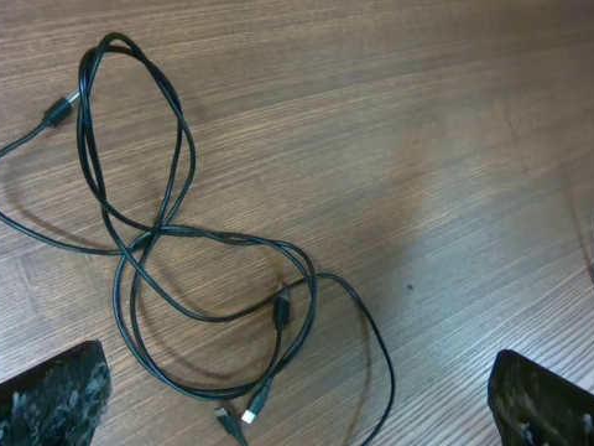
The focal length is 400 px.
Distance between the spot at (31,39) and the spot at (360,310) please
I need it in cm. Answer: About 31.3 centimeters.
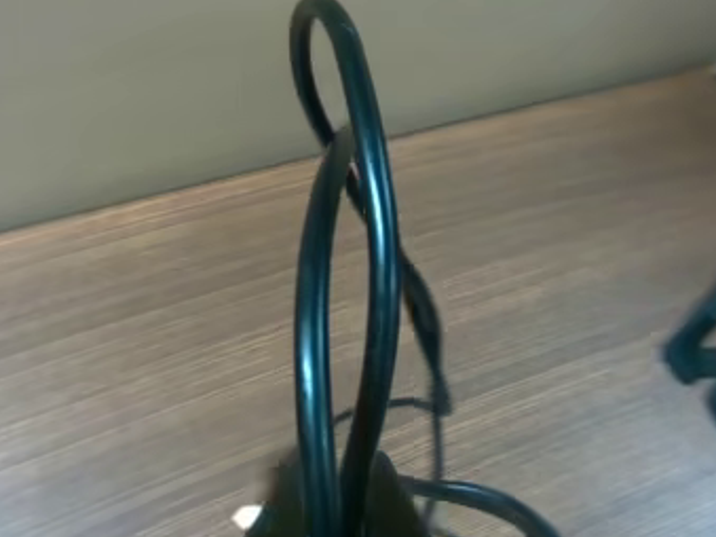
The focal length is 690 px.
Distance between the spot at (548,516) and the spot at (277,421) please
I need it in cm. Answer: About 17.8 centimeters.
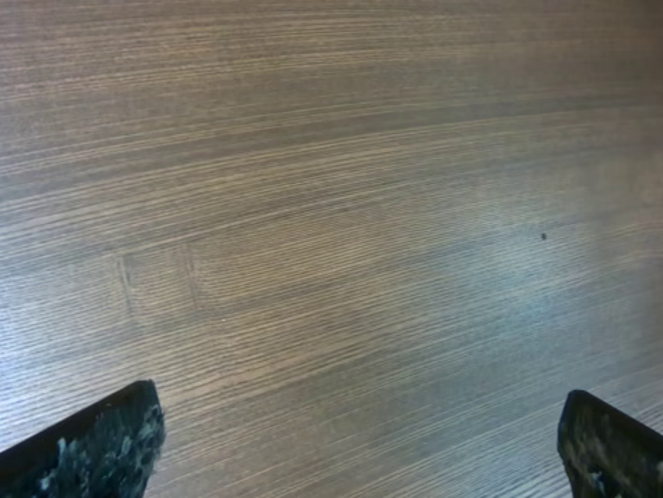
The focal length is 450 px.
Distance between the spot at (528,107) and the spot at (258,371) please
I need it in cm. Answer: About 30.6 centimeters.
